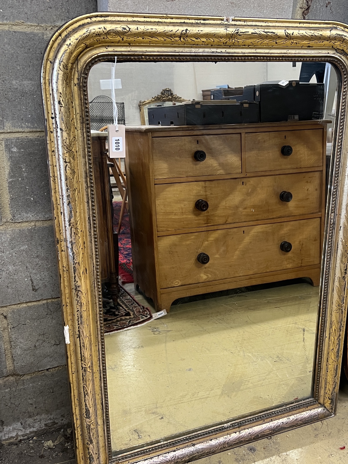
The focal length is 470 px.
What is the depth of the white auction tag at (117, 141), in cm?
122.6
